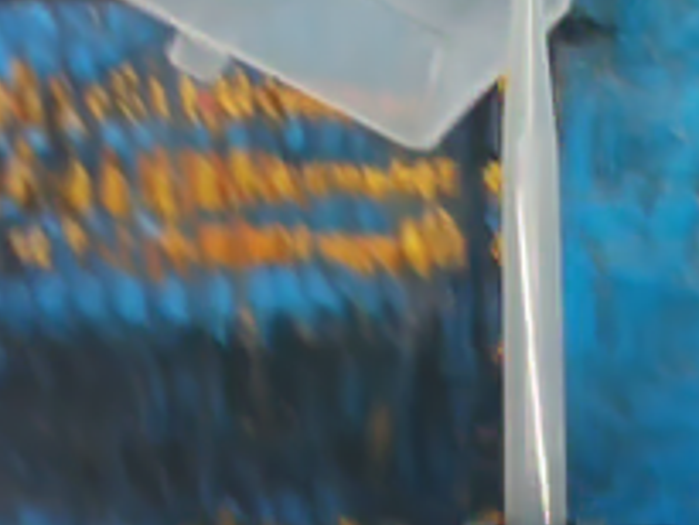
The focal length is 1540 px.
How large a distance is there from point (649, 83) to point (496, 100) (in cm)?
5.1

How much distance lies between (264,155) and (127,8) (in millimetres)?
69

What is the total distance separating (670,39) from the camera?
0.477 meters

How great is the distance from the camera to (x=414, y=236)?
55.5 centimetres

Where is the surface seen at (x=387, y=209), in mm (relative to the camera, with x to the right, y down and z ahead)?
(13, -19, 548)

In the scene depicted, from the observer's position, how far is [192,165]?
0.552 metres

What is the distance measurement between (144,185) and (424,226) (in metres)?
0.100

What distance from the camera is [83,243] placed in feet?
1.928

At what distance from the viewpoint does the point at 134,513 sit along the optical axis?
0.692m

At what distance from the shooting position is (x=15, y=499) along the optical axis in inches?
27.48

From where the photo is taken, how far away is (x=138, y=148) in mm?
550

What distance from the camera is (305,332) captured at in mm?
598

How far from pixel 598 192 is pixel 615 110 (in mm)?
36

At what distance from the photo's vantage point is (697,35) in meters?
0.475

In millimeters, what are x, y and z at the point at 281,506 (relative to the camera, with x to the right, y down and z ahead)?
(-28, 102, 671)

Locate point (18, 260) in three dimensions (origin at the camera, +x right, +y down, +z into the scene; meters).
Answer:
(-0.122, -0.002, 0.599)

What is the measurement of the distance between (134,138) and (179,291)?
73 millimetres

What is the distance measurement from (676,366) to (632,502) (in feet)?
0.270
